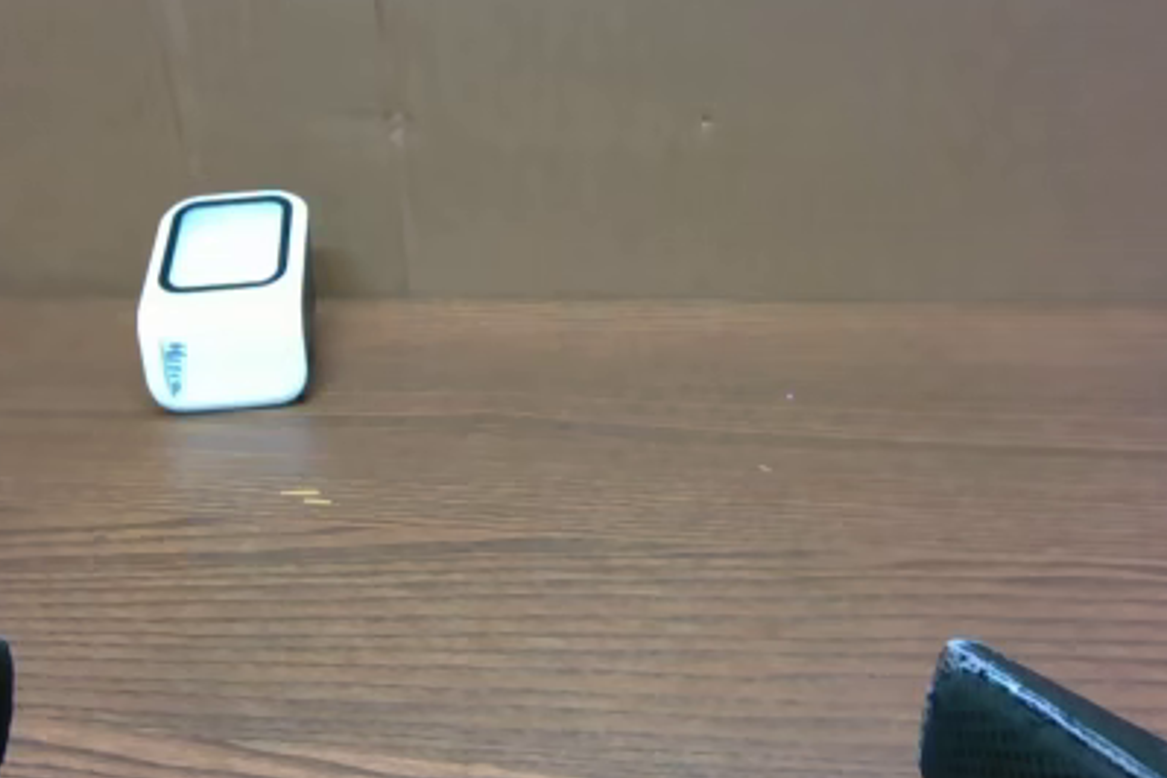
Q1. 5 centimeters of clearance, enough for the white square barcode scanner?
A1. no

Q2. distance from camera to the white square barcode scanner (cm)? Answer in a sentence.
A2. The distance from the camera to the white square barcode scanner is 51.4 centimeters.

